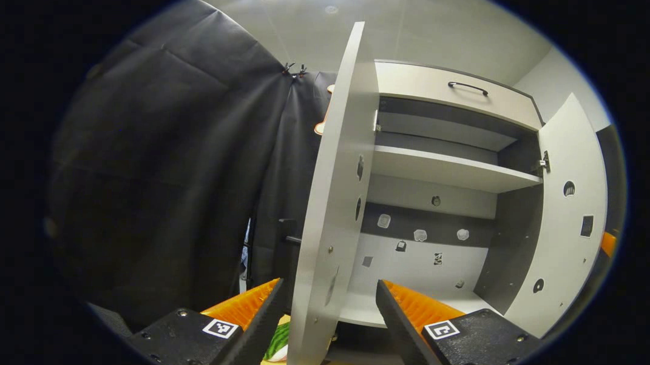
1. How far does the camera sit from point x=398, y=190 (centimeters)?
61.9 cm
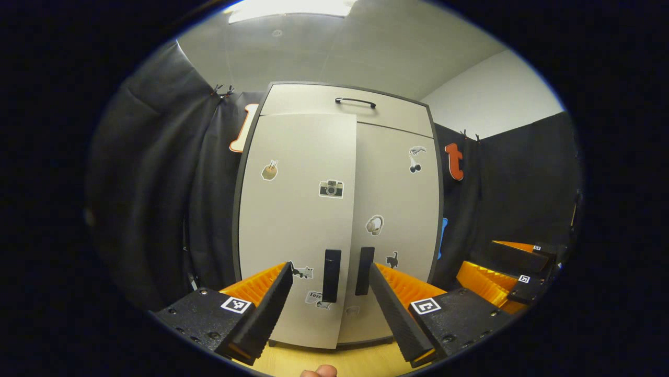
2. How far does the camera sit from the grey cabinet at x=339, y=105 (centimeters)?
38.0 cm
